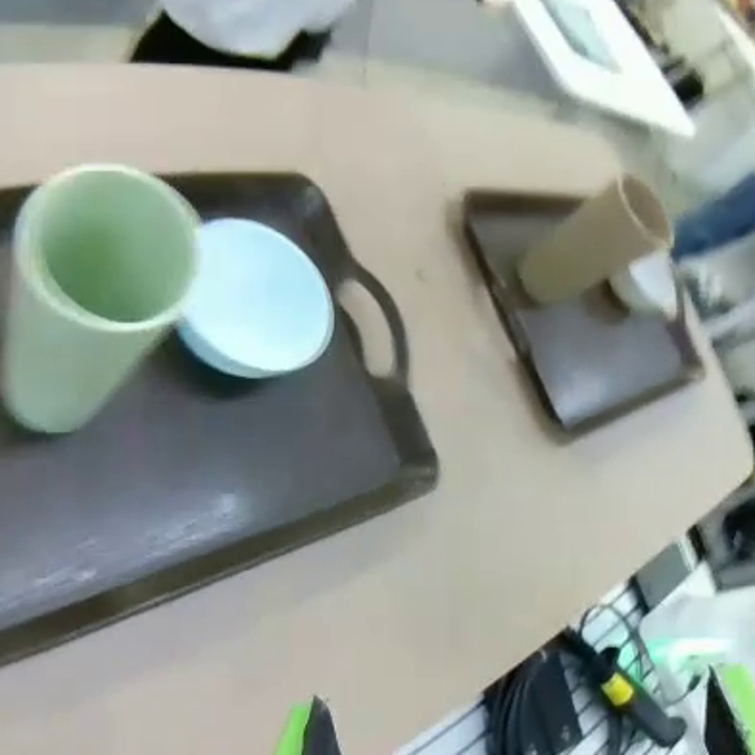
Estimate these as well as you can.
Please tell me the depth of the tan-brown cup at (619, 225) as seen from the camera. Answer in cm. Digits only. 65.1
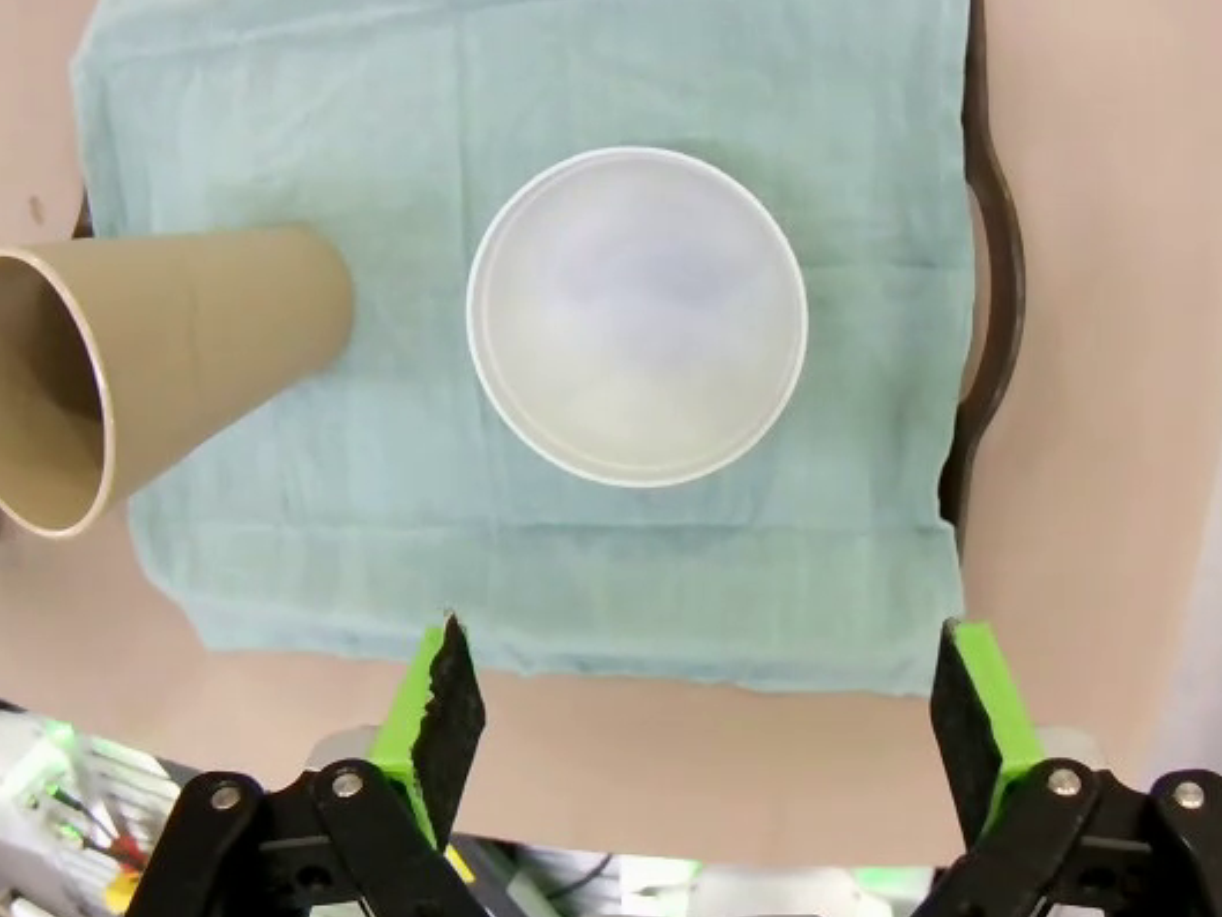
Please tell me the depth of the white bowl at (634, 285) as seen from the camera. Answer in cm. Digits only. 30.8
